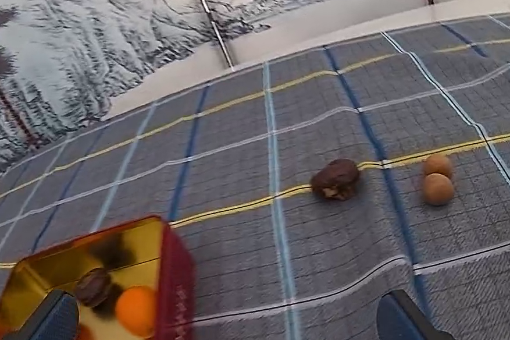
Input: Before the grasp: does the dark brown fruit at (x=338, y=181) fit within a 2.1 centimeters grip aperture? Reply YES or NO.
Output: NO
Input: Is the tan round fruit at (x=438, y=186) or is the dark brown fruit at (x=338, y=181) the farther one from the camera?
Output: the dark brown fruit
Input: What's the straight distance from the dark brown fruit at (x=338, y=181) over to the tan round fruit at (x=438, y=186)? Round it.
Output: 8 centimeters
